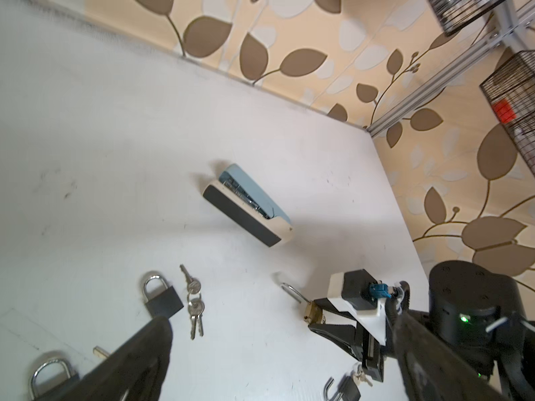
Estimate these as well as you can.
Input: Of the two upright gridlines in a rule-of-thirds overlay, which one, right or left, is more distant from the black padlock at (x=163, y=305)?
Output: right
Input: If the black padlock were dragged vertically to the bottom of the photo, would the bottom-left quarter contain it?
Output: yes
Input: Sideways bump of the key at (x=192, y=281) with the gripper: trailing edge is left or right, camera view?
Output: right
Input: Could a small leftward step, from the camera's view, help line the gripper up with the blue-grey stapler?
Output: yes
